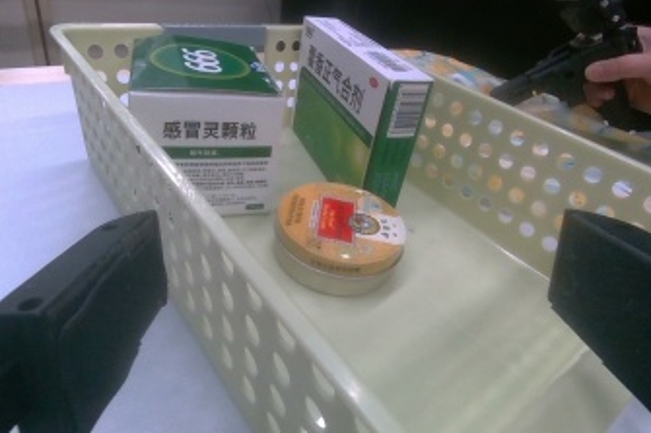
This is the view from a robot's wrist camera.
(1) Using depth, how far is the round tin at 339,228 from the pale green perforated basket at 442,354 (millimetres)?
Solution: The estimated distance from the pale green perforated basket at 442,354 to the round tin at 339,228 is 77 mm.
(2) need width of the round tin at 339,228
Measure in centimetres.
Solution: Edge to edge, the round tin at 339,228 spans 6.5 cm.
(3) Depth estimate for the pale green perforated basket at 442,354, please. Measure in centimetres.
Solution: The pale green perforated basket at 442,354 has a depth from the camera of 19.3 cm.
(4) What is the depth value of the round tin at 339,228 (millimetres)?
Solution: The round tin at 339,228 is at a depth of 217 mm.
